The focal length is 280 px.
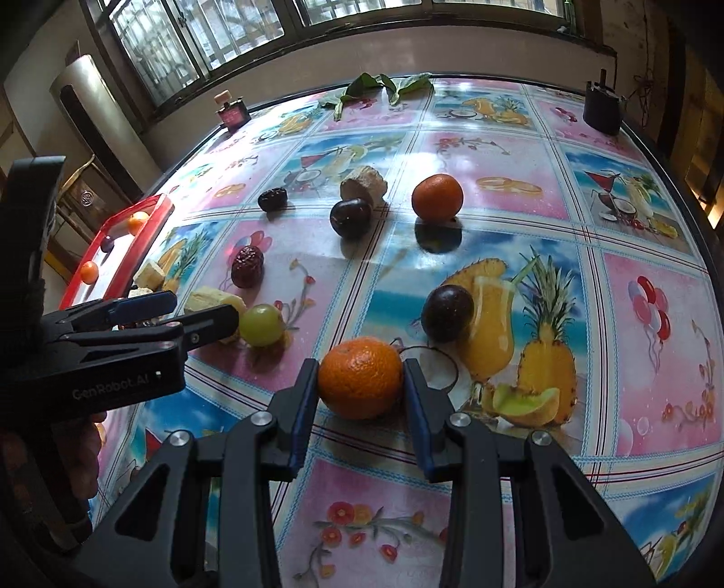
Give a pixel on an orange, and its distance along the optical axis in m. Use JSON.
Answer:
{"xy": [360, 377], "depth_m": 0.102}

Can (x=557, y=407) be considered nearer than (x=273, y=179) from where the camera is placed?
Yes

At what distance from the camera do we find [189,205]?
30.7cm

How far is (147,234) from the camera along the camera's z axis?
0.271 meters

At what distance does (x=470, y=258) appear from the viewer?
15.4cm

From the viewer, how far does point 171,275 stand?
22.9 cm

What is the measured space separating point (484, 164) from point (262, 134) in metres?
0.355

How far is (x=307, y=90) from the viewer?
1.568ft

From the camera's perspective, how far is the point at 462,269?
152 millimetres

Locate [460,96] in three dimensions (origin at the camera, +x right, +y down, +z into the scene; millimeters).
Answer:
(142, -282, 294)

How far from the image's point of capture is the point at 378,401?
0.338 ft

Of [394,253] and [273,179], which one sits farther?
[273,179]

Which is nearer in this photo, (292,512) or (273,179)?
(292,512)

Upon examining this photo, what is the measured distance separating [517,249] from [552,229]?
36 mm

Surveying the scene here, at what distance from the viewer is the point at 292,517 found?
0.329 ft

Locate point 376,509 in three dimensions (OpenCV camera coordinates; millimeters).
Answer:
(8, 93, 97)

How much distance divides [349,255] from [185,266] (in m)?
0.166

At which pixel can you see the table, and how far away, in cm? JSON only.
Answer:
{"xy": [497, 149], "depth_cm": 20.9}

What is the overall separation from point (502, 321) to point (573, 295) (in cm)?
5.0
